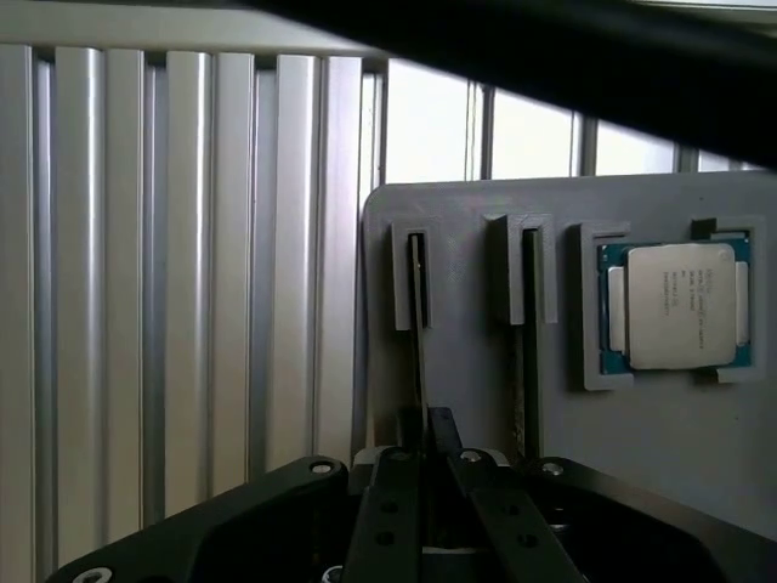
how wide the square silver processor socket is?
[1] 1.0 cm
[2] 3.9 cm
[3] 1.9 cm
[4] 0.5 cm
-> [2] 3.9 cm
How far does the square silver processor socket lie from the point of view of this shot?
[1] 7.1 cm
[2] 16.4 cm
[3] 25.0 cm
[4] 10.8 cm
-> [2] 16.4 cm
